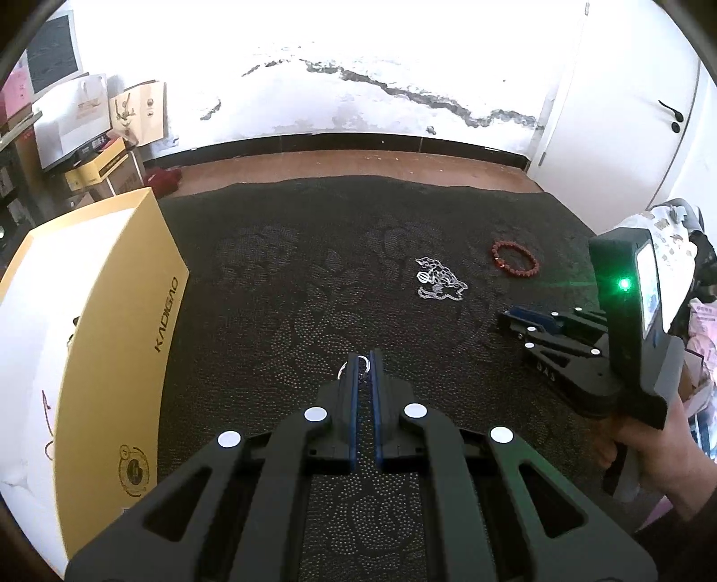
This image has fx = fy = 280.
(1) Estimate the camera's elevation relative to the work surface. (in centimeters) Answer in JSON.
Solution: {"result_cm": 20.4}
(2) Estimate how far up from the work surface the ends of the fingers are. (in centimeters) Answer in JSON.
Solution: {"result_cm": 8.0}
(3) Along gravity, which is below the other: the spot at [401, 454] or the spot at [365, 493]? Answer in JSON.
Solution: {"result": "spot at [365, 493]"}
